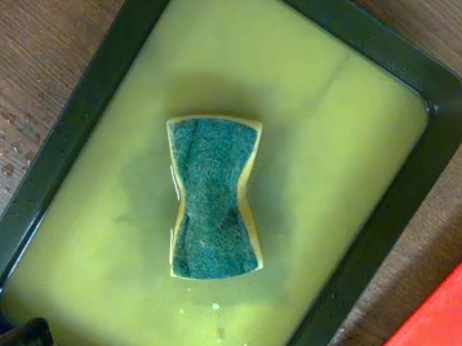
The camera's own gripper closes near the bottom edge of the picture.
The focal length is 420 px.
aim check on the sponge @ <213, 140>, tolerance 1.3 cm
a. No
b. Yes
a. No
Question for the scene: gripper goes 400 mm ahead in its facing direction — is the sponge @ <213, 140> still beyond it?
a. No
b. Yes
a. No
